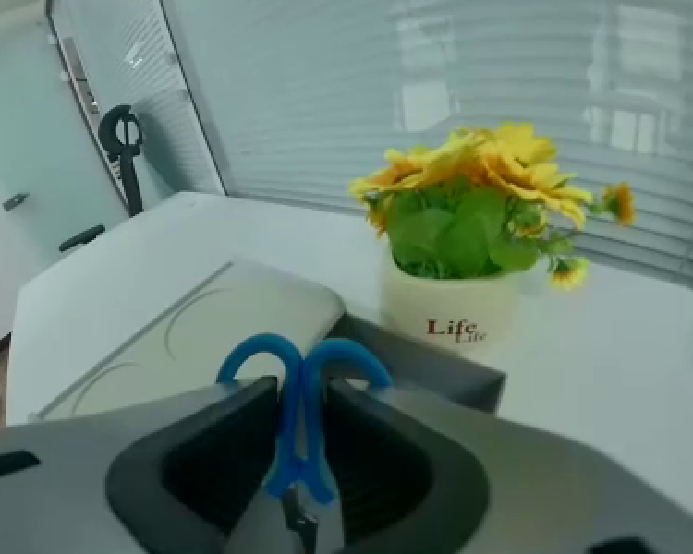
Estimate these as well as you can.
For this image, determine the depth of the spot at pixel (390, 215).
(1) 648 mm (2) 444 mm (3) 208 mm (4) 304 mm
(3)
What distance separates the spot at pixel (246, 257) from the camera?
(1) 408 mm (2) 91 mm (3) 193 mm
(1)
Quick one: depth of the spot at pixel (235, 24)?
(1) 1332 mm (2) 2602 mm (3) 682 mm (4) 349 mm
(4)
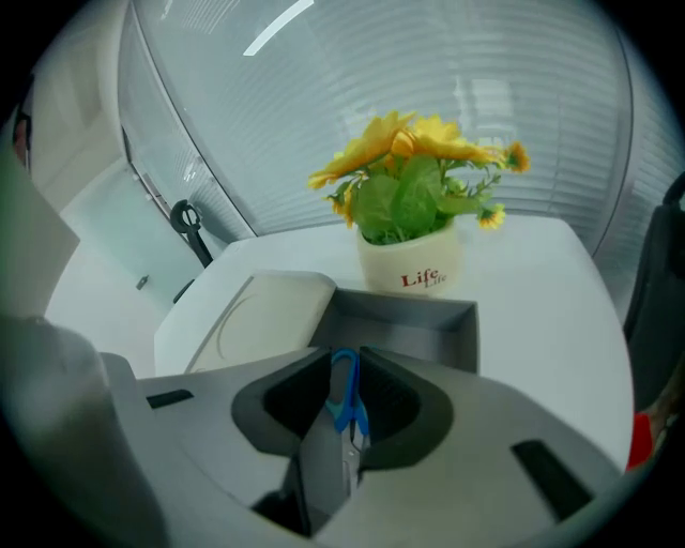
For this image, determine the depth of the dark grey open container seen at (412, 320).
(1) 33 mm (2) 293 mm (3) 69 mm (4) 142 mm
(4)
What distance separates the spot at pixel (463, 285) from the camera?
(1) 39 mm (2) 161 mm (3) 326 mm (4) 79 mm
(2)
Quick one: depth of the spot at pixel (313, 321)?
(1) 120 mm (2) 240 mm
(1)
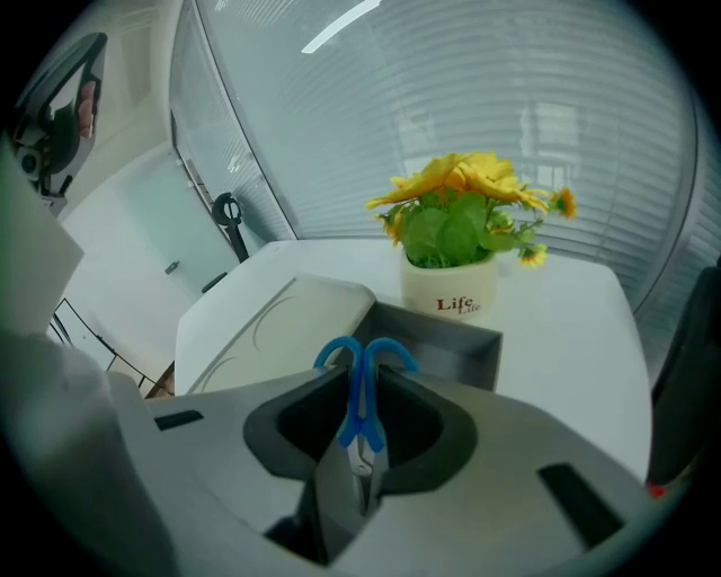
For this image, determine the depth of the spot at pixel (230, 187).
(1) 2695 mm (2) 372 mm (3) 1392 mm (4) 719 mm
(4)
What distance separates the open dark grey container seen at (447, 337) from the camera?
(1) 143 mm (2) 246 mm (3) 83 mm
(1)
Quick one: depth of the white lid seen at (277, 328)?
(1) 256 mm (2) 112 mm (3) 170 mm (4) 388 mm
(3)
